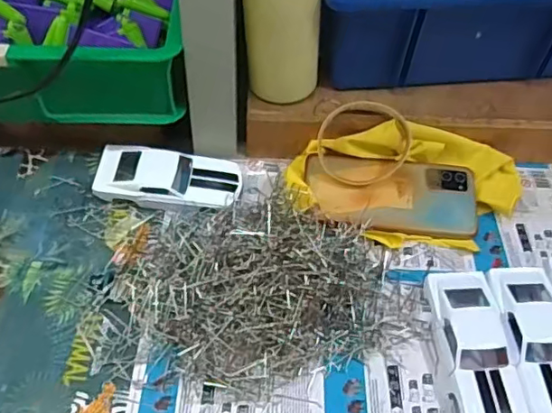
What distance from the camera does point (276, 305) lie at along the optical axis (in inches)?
16.63

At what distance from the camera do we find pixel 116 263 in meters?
0.479

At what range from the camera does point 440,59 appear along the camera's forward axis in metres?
0.518

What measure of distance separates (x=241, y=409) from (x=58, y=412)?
131mm

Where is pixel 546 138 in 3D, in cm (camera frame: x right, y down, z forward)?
(28.0, -7.1, 55.1)

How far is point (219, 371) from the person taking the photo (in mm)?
417

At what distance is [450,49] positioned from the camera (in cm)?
51.0

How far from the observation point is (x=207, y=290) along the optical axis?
435mm

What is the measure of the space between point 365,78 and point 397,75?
0.031m

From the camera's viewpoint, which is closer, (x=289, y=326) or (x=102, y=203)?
(x=289, y=326)

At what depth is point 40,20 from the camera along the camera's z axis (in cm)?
46.3

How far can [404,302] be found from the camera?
465 millimetres

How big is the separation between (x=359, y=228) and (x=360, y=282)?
0.056 metres

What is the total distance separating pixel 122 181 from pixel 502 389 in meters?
0.360

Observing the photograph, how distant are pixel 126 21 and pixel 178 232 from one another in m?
0.184

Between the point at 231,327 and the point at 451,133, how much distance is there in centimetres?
29.2

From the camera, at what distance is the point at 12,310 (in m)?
0.452

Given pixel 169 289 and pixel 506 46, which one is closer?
pixel 169 289

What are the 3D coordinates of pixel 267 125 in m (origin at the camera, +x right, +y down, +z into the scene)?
(-0.008, -0.080, 0.536)

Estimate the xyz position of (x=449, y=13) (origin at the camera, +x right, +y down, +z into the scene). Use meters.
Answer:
(0.153, -0.170, 0.469)
